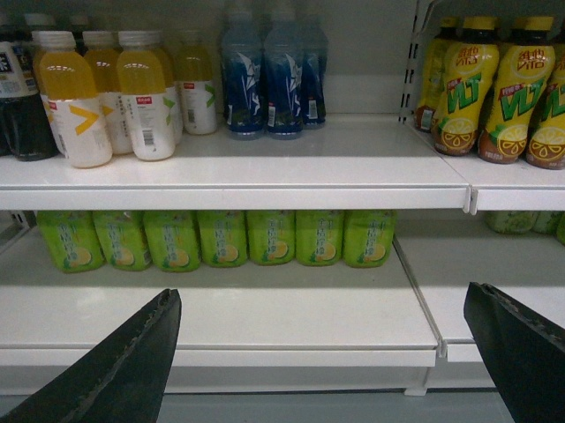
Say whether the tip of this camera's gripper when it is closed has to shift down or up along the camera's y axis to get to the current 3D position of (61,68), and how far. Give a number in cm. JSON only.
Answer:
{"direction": "up", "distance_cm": 22.7}

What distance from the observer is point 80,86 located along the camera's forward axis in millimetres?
490

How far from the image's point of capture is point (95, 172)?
20.87 inches

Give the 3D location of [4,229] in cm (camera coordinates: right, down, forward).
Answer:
(-72.1, 2.8, 89.2)

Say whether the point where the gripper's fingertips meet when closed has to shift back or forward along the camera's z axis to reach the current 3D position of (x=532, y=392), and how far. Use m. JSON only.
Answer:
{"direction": "back", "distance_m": 0.024}

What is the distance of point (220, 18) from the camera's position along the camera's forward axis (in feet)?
2.165

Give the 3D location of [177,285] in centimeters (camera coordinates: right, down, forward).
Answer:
(-22.1, 13.3, 69.7)

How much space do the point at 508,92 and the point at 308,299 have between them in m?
0.469

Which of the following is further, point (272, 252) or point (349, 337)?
point (272, 252)

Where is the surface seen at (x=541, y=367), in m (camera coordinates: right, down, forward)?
(0.053, 0.032, 0.074)

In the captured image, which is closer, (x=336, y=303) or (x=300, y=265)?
(x=336, y=303)

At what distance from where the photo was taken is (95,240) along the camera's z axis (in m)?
0.709

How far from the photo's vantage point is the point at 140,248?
0.703 meters

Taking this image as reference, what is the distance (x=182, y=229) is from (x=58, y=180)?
0.226 meters

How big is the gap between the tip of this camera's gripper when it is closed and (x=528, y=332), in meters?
0.050

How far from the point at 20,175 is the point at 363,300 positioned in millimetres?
598

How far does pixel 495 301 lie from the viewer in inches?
3.53

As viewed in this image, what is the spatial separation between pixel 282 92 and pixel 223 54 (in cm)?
11.8

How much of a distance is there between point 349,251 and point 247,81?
1.248ft

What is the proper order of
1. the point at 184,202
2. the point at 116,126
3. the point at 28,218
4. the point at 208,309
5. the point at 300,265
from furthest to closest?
the point at 28,218
the point at 300,265
the point at 208,309
the point at 116,126
the point at 184,202

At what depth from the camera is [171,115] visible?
1.837 feet

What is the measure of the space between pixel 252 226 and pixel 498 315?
622 mm

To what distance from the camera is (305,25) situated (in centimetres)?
62.9

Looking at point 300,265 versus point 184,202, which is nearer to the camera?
point 184,202

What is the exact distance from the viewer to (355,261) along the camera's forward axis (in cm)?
73.4

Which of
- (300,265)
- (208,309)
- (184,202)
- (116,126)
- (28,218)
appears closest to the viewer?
(184,202)

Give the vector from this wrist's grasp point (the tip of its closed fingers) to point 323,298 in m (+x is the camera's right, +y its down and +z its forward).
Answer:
(0.056, 0.129, 0.573)
